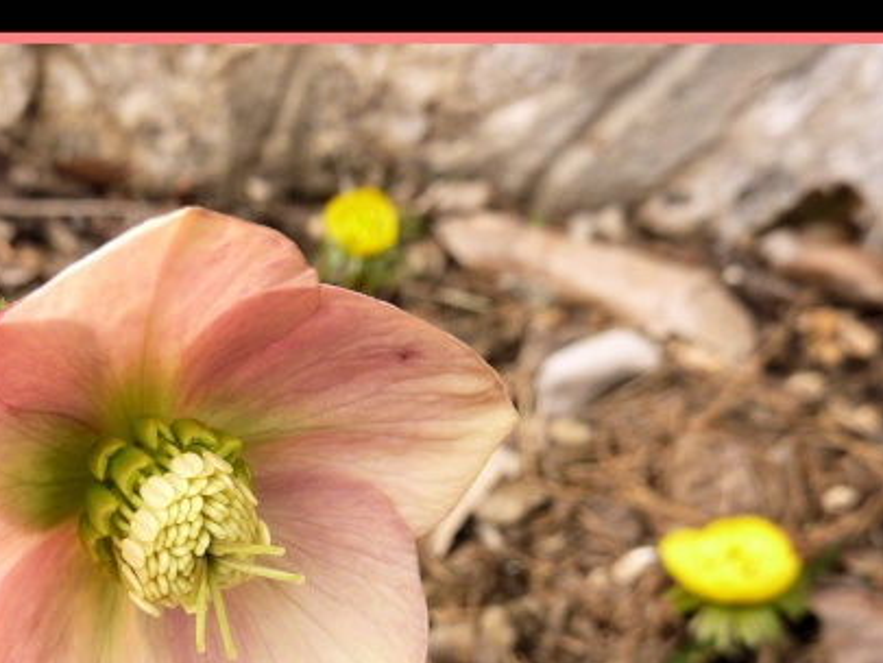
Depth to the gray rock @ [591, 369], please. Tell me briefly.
About 34.2 centimetres.
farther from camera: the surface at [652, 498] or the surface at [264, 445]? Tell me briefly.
The surface at [652, 498].
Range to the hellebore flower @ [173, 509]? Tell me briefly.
Roughly 19.1 centimetres.
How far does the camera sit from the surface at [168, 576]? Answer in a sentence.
It's about 19.3 centimetres away.
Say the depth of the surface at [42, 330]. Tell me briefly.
Maybe 18.2 centimetres.
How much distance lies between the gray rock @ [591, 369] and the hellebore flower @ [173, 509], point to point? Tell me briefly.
~16.7 centimetres
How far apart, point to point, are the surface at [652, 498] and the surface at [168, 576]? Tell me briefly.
Around 15.4 centimetres.
